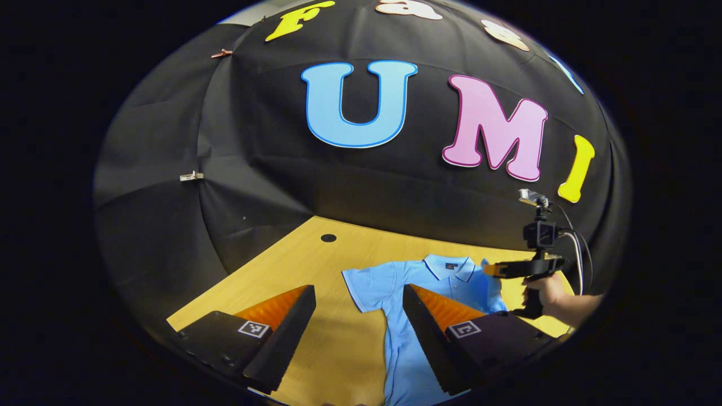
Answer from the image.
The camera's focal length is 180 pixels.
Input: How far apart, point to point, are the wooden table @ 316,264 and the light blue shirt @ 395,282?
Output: Approximately 21.8 cm.
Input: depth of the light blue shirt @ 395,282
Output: Approximately 42.1 cm.
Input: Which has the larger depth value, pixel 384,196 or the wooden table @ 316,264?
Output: Pixel 384,196.
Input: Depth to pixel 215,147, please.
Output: Approximately 49.0 cm.
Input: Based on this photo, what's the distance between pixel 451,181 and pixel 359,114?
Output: Approximately 33.4 cm.
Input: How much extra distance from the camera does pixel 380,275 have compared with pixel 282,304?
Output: Approximately 33.6 cm.
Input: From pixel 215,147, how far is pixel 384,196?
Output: Approximately 66.8 cm.
